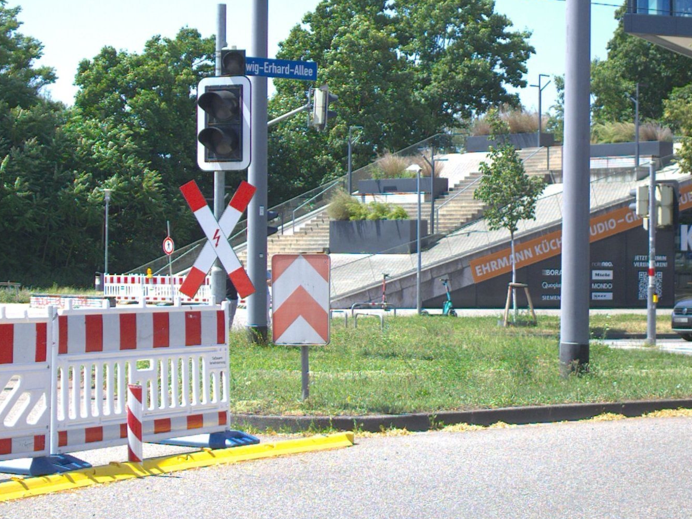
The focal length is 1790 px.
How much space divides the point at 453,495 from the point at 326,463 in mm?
1553

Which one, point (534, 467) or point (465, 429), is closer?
point (534, 467)

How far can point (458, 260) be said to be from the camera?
209ft

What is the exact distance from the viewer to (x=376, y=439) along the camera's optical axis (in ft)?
45.1

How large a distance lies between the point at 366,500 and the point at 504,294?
51.0m

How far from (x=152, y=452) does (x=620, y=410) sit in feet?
17.6

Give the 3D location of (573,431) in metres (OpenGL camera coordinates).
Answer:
(1.97, -1.48, -15.55)

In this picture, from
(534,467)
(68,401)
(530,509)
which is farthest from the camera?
(68,401)

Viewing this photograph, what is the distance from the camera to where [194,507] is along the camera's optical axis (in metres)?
10.5

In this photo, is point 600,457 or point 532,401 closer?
point 600,457

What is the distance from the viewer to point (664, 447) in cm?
1457

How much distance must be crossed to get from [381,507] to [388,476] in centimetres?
138

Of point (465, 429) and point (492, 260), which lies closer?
point (465, 429)

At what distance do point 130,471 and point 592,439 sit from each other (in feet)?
15.9

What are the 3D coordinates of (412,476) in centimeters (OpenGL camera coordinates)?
(45, -148, -1226)

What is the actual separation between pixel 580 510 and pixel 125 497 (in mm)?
2797

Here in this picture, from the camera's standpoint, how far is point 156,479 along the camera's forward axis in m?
11.6

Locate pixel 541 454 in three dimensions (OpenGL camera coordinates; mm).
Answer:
(1505, -1490, -13783)

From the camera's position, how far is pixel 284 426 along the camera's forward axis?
1462cm

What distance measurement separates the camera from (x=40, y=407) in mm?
16452

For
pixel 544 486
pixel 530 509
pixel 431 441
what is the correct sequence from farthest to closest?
1. pixel 431 441
2. pixel 544 486
3. pixel 530 509

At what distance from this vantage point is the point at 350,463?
12.8m

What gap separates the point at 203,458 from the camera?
12.1m
